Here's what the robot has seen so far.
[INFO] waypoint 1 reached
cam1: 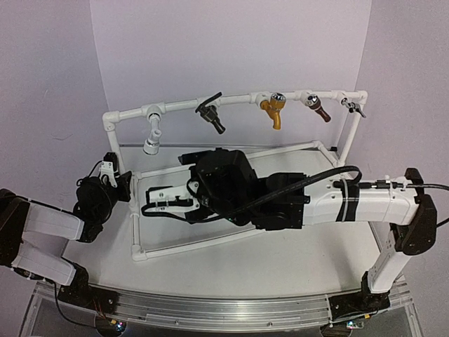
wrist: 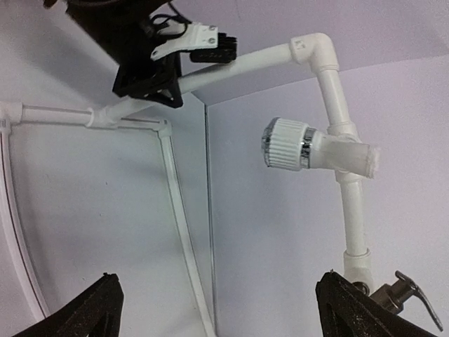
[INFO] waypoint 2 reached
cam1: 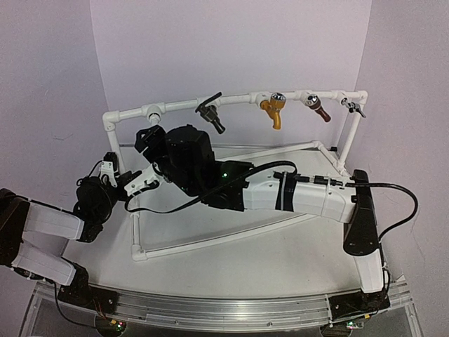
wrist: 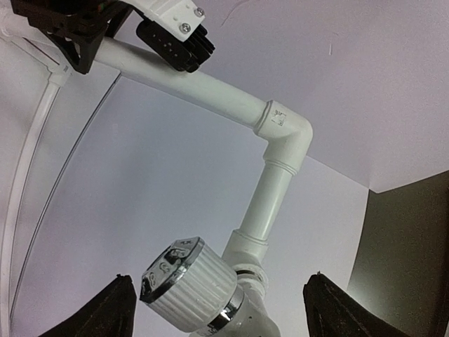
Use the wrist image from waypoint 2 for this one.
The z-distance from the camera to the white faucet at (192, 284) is 82 millimeters.
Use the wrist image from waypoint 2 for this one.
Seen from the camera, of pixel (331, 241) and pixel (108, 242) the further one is pixel (331, 241).
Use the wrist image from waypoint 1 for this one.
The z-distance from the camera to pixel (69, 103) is 348 millimeters.
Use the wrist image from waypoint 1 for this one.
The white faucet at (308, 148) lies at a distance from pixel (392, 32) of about 626 millimeters.
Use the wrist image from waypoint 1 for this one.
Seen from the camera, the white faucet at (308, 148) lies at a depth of 156 millimeters.
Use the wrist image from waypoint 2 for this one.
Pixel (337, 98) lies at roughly 470 millimeters from the camera.
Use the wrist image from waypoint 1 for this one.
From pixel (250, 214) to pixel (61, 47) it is 638 millimeters.
